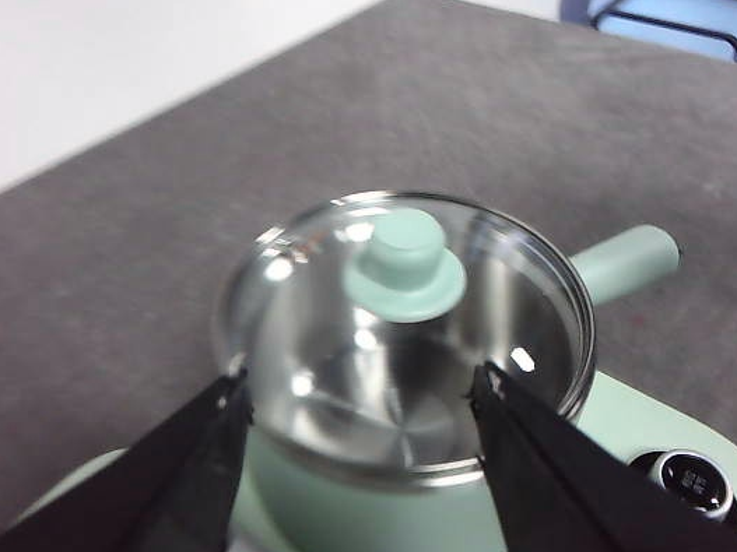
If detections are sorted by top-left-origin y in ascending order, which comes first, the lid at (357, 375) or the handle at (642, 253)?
The handle.
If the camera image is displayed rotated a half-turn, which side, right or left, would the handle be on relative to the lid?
Left.
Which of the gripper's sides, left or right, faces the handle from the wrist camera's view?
Right.
